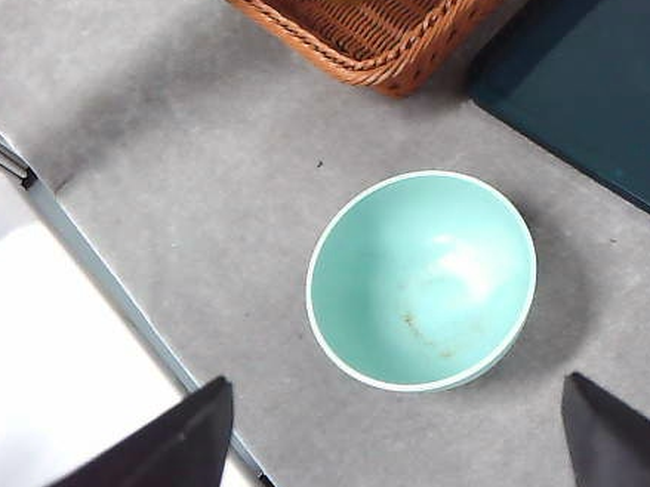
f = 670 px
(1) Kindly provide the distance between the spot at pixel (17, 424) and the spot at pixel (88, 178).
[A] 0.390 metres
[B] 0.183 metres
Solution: B
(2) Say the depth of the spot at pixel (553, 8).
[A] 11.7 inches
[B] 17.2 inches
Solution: B
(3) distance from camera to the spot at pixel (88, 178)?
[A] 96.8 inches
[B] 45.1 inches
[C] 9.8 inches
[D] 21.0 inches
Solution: D
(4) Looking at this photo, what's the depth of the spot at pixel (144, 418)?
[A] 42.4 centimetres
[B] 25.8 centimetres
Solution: A
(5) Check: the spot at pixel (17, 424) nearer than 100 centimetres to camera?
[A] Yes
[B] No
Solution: A
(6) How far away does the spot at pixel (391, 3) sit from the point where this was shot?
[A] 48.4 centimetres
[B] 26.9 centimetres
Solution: A
